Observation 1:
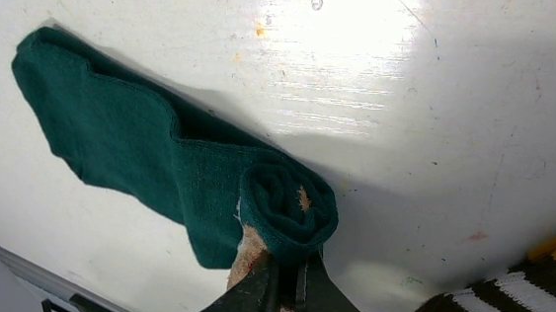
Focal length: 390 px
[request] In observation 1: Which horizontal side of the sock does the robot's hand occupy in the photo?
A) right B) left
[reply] A)
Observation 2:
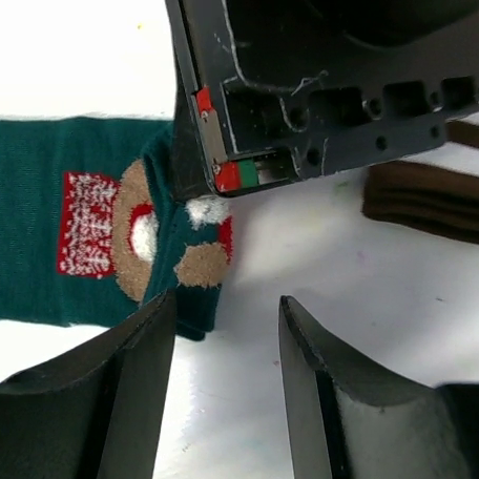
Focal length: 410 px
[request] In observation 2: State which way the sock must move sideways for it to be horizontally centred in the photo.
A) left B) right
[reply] B)
